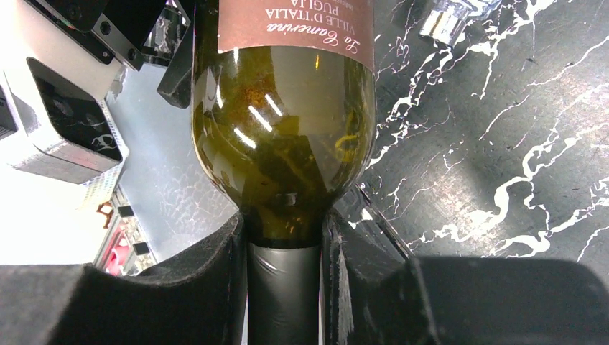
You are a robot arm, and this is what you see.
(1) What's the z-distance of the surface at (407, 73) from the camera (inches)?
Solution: The camera is separated from the surface at (407, 73) by 13.2 inches.
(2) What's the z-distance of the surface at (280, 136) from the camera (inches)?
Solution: The camera is separated from the surface at (280, 136) by 3.8 inches.
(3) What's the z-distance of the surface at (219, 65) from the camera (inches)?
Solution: The camera is separated from the surface at (219, 65) by 4.0 inches.
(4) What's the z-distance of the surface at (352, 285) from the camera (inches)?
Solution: The camera is separated from the surface at (352, 285) by 2.5 inches.
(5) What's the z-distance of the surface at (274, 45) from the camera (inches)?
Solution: The camera is separated from the surface at (274, 45) by 3.7 inches.
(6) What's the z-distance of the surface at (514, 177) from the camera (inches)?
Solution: The camera is separated from the surface at (514, 177) by 11.1 inches.
